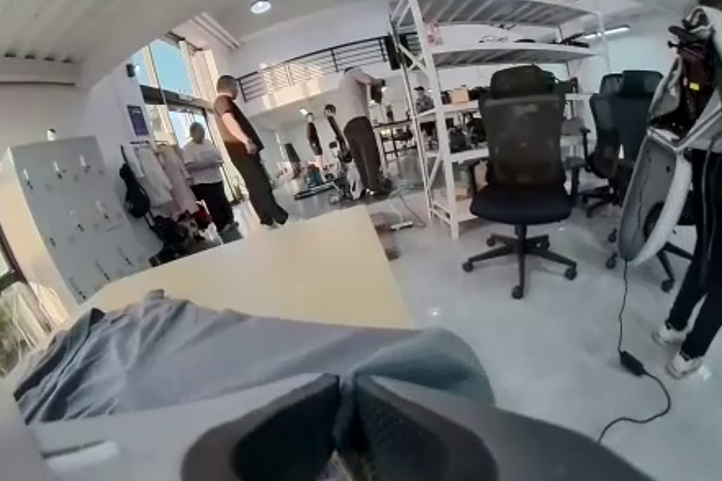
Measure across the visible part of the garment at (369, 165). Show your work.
Physical size ≈ 77.3 cm
Endpoints: (354, 118), (378, 191)
Apparent size = √((378 - 354)² + (191 - 118)²) = 77 px
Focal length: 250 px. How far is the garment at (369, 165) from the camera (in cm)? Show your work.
Distance = focal length · physical size / apparent size = 250 · 77.3 / 77 = 251.0 cm
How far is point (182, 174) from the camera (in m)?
2.86
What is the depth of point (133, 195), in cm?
222.8
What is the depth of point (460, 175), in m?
2.07
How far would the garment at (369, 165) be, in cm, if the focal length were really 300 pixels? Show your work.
Distance = focal length · physical size / apparent size = 300 · 77.3 / 77 = 301.2 cm
